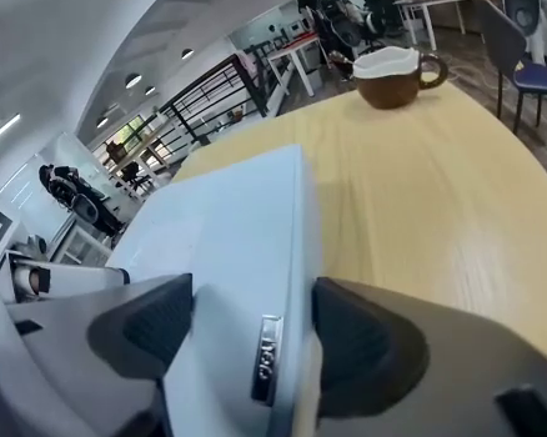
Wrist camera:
Query: Now determine: the point at <245, 74> or the cup, which is farther from the camera? Tell me briefly.
Result: The farther one is the point at <245, 74>.
